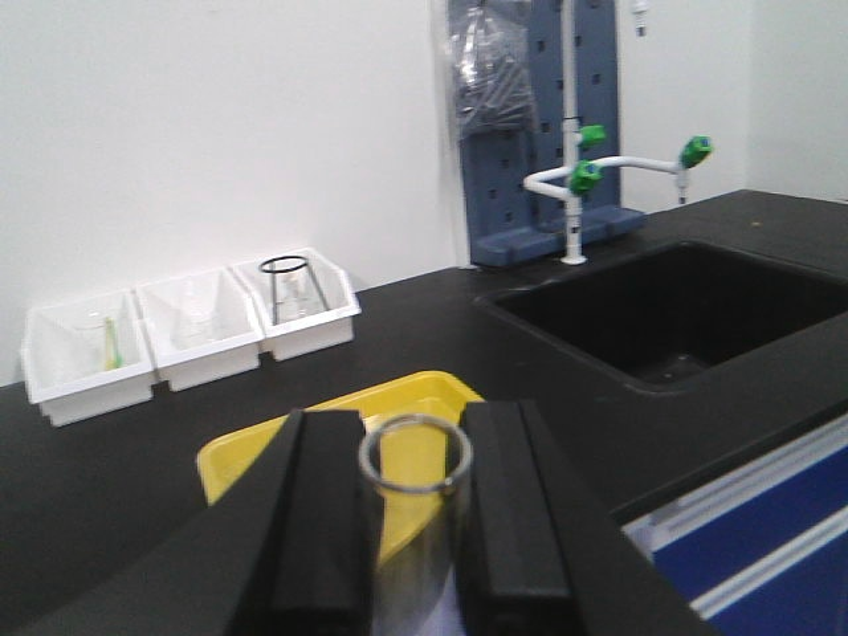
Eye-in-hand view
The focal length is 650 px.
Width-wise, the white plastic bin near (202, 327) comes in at fifteen centimetres.
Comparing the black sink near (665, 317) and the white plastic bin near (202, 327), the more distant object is the black sink.
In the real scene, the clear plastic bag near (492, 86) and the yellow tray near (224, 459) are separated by eighty-one centimetres, point to point.
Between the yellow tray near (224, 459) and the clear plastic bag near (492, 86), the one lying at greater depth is the clear plastic bag.
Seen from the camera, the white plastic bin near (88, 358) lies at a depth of one hundred five centimetres.
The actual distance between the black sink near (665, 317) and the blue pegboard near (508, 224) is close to thirty-eight centimetres.
